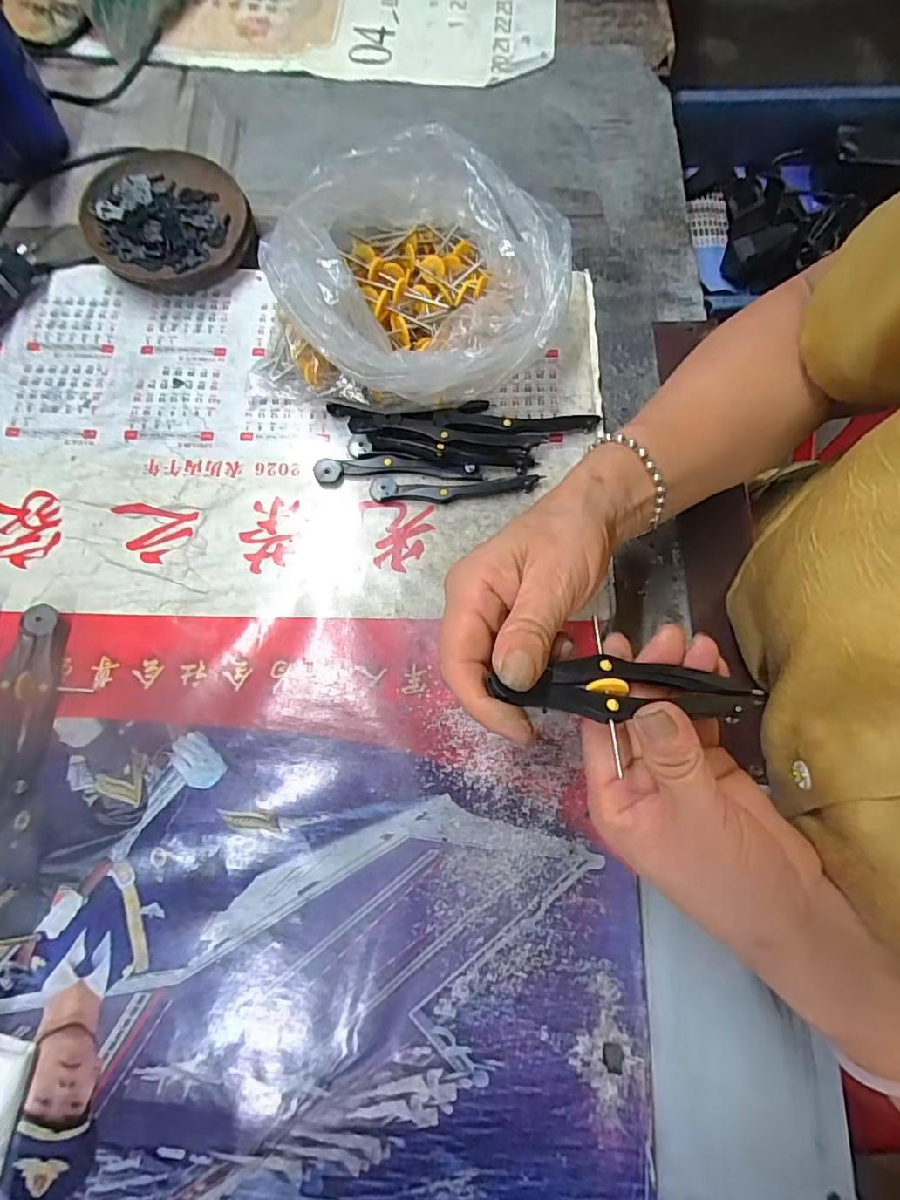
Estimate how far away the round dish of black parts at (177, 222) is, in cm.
41.7
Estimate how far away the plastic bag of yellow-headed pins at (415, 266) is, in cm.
36.3
